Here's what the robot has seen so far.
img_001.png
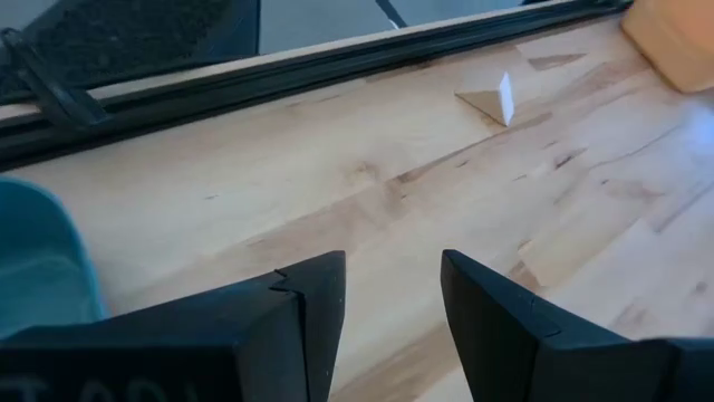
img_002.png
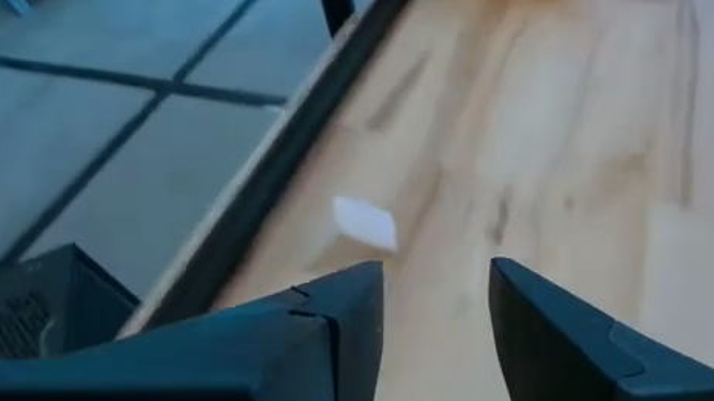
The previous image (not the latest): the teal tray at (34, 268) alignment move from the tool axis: 17.9 centimetres to the left; 3.9 centimetres down
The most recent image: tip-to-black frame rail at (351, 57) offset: 4.2 centimetres to the left; 2.2 centimetres up; 33.6 centimetres forward
